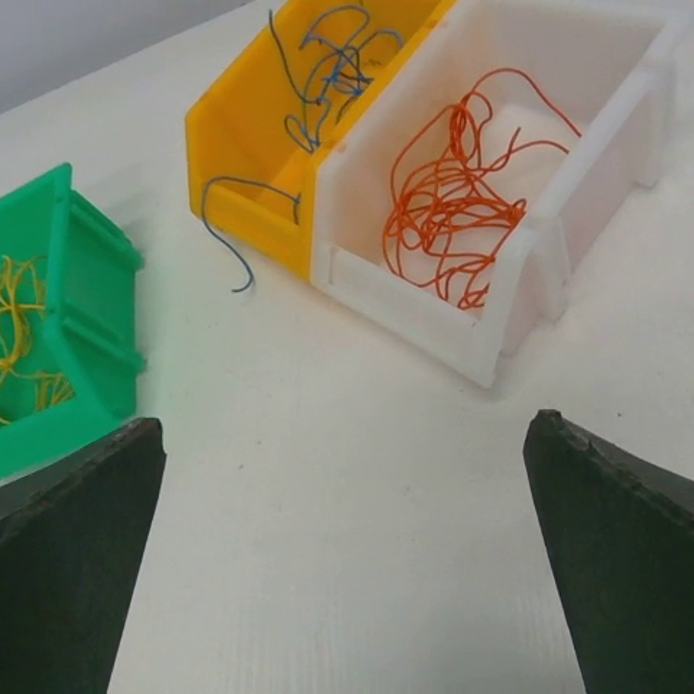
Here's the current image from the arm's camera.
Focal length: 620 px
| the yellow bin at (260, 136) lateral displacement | left 52 millimetres |
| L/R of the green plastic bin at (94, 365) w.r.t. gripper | left |
